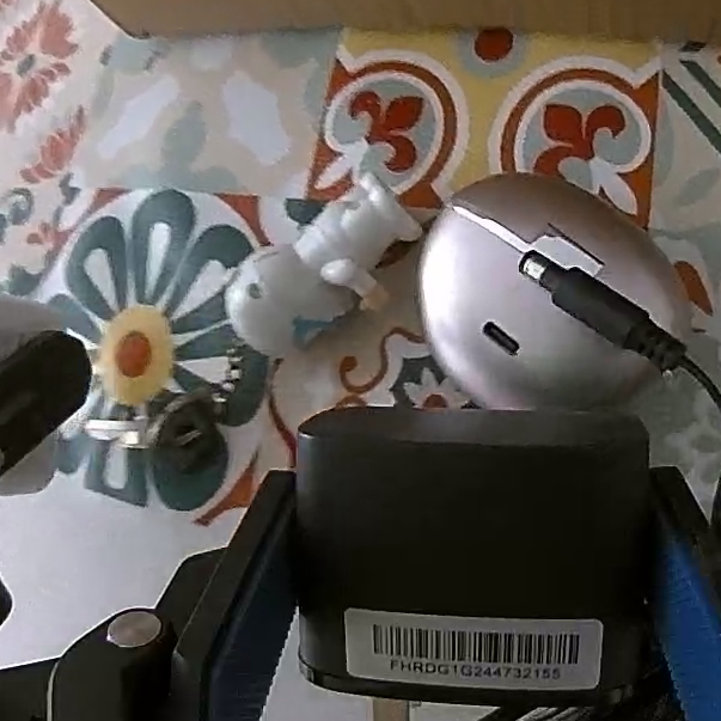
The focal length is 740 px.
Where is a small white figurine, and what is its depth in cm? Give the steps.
Location: (291, 288)
Opposite edges: (236, 333), (403, 209)
Span in the image = sqrt((403 - 236)^2 + (333 - 209)^2) = 208 px
Physical span: about 4.9 cm
Depth = focal length * physical span / span in the image = 740 * 4.9 / 208 = 17.4 cm
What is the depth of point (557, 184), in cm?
15.9
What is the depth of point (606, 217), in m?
0.153
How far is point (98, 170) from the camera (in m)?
0.217
